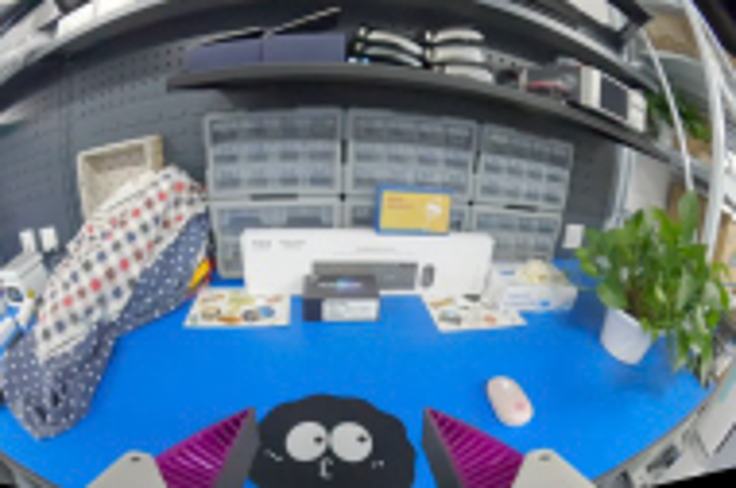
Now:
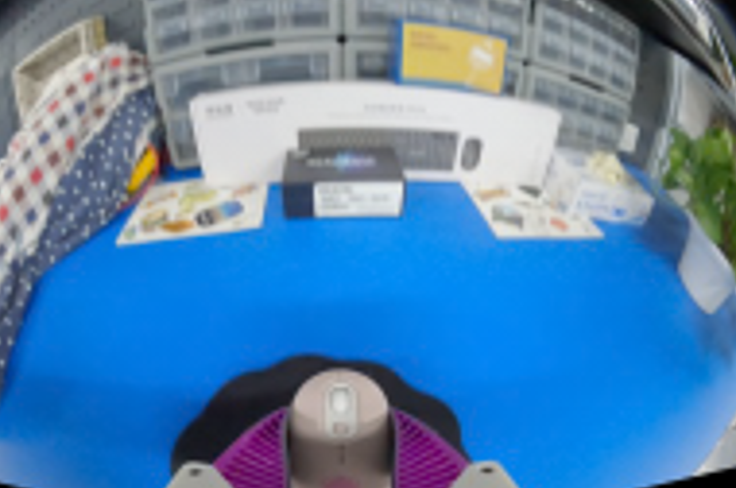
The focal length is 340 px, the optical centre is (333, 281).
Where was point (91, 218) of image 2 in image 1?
[161, 304]
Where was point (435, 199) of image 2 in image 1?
[401, 308]
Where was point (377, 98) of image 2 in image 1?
[364, 242]
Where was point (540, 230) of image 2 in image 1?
[474, 324]
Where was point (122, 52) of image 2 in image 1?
[183, 179]
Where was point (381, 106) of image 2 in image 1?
[366, 247]
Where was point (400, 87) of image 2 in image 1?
[379, 234]
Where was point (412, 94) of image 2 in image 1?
[386, 240]
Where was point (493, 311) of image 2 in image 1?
[431, 374]
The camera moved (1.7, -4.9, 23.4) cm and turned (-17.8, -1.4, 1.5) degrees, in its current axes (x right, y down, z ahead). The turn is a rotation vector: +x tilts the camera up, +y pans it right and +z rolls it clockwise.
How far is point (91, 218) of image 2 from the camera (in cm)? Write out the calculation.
Same point in image 1: (161, 304)
Lens distortion: too large to triangulate
Estimated depth ≈ 39.3 cm
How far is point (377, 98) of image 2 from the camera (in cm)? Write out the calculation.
Same point in image 1: (364, 242)
Lens distortion: too large to triangulate
Estimated depth ≈ 38.9 cm
